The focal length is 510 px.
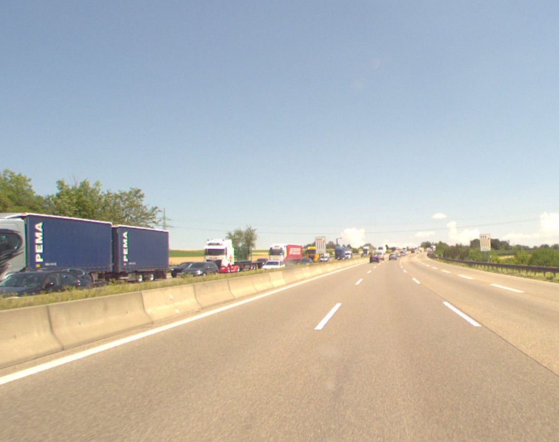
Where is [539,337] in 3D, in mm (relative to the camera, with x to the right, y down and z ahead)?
(4931, 2148, 8793)

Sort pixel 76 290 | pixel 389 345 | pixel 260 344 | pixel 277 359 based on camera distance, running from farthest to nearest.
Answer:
pixel 76 290
pixel 260 344
pixel 389 345
pixel 277 359

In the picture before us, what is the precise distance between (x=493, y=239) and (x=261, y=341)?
53.6m

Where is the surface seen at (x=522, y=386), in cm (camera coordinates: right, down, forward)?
(284, 190, 545)

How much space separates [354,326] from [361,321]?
2.38 ft

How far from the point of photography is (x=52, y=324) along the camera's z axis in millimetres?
9705

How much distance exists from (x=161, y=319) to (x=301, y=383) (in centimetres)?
795

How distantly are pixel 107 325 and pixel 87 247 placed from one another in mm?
23054

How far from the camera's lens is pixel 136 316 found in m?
12.5

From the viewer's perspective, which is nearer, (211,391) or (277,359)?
(211,391)

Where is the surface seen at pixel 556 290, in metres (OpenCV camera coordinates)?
(11.86, 2.90, 19.88)

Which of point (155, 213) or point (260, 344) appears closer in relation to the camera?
point (260, 344)

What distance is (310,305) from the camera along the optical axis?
649 inches

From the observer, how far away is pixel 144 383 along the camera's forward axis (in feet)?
22.2

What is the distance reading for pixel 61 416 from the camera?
17.9 ft

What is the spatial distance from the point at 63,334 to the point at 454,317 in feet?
27.9

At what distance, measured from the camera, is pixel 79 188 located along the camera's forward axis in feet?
249

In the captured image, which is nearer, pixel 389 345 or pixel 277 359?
pixel 277 359

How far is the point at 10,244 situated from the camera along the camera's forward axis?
27.2m

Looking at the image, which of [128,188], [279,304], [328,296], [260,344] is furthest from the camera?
[128,188]

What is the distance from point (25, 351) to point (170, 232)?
35.9 meters

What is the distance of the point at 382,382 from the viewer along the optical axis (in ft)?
19.8

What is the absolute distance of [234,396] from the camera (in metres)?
5.78
